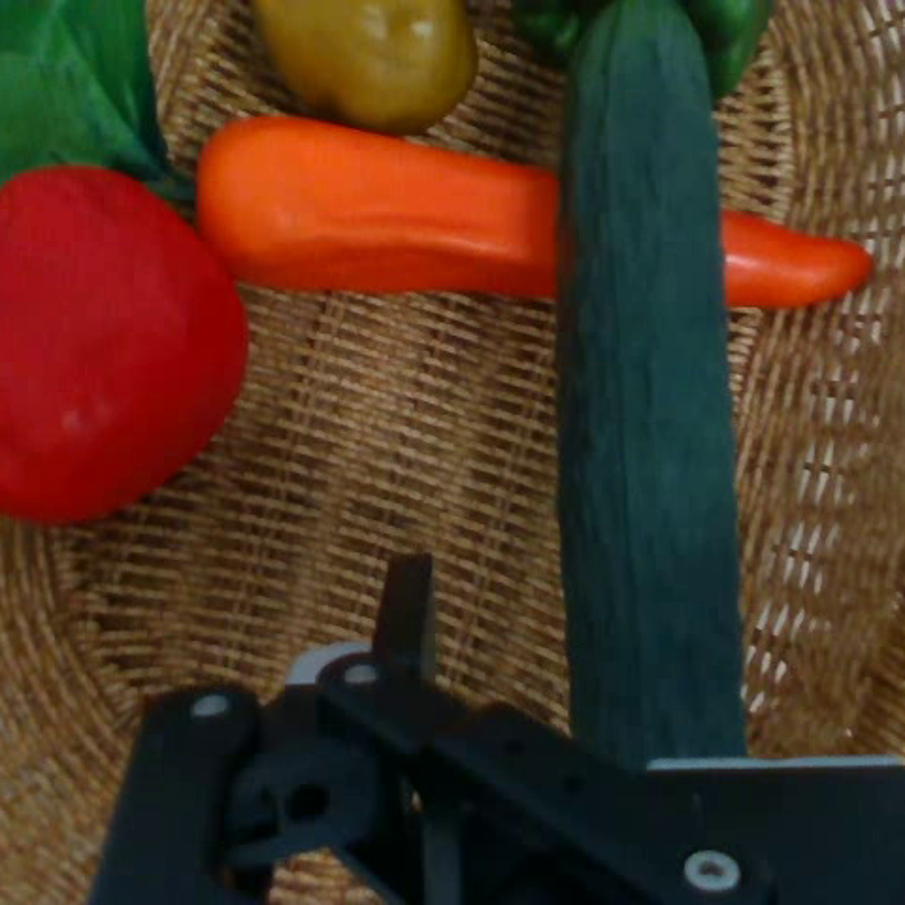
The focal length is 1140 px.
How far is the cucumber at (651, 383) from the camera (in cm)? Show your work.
Actual size ~ 3.6 cm
Endpoints: (558, 386), (728, 381)
Size in the image = sqrt((728 - 558)**2 + (386 - 381)**2) = 170 px
Depth = focal length * actual size / size in the image = 1140 * 3.6 / 170 = 24.1 cm
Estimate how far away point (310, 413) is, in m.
0.31
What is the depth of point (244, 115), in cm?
32.0
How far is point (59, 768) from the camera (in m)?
0.28
